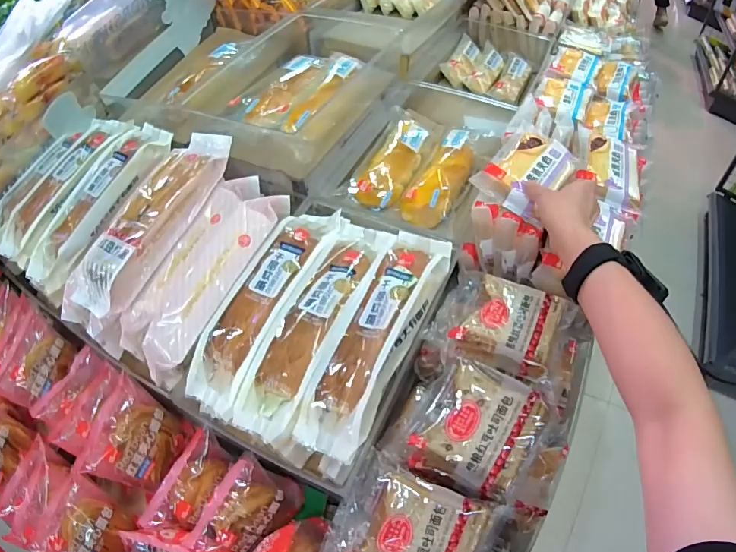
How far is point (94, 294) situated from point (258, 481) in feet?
0.88

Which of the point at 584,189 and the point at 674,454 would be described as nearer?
the point at 674,454

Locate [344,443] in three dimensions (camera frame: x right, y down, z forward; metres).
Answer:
(-0.023, 0.150, 0.402)

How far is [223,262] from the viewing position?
1.581 feet

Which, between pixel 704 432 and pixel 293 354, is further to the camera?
pixel 293 354

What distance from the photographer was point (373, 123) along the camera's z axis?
2.280 ft

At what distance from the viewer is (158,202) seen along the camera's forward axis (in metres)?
0.48

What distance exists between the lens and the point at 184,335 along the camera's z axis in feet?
1.47

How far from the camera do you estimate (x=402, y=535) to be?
0.36 m

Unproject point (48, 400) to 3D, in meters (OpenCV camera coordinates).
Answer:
(-0.417, 0.151, 0.484)

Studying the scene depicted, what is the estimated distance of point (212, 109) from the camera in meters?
0.65

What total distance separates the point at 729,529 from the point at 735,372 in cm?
136.5

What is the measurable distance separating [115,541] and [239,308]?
323 mm

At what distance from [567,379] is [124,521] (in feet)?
1.84

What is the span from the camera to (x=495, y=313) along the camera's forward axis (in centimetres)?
48.4

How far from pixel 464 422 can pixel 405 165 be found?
38.7cm

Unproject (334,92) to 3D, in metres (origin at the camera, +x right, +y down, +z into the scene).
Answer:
(-0.051, -0.254, 0.613)

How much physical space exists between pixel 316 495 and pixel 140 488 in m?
0.24

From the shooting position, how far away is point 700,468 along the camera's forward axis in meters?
0.21

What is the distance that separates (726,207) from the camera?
148.6 cm

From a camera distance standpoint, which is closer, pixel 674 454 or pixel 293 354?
pixel 674 454
